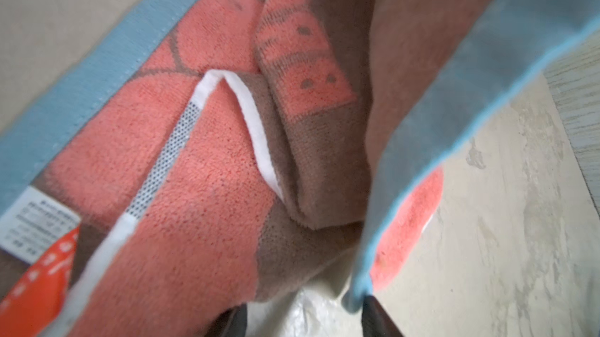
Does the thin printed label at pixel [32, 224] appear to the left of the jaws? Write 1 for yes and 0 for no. 1
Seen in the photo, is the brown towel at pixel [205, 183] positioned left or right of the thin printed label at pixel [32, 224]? right
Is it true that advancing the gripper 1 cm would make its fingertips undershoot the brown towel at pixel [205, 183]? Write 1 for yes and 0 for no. 1
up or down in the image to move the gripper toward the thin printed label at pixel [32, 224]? up
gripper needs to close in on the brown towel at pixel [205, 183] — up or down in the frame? up
